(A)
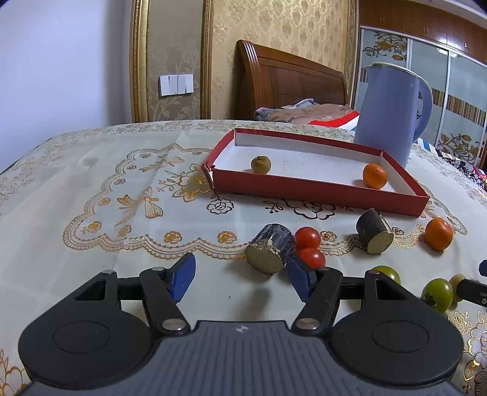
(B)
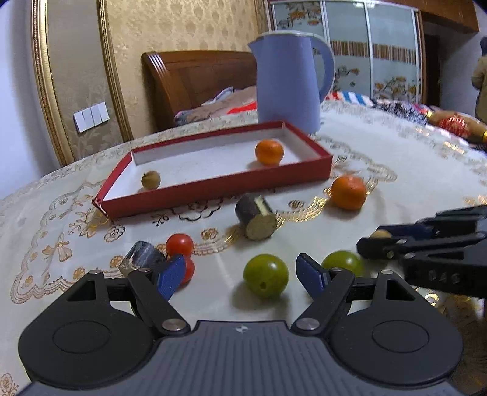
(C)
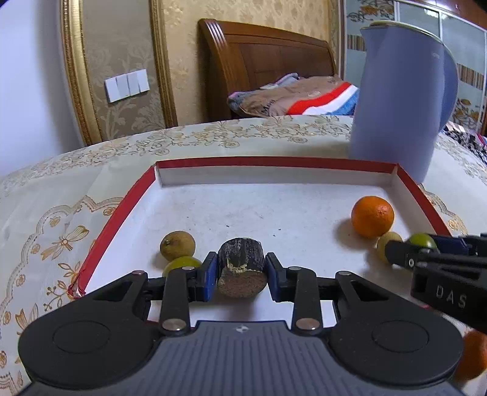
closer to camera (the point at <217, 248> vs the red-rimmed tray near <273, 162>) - The point at <217, 248>
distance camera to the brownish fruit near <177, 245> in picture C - 0.179 meters
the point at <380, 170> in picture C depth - 0.256 meters
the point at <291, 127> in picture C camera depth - 0.451 meters
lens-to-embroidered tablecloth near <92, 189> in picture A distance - 0.284 meters
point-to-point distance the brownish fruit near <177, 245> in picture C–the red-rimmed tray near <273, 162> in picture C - 0.150 meters
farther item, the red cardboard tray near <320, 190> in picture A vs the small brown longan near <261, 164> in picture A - The small brown longan
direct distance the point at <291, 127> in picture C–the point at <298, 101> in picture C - 0.599 meters
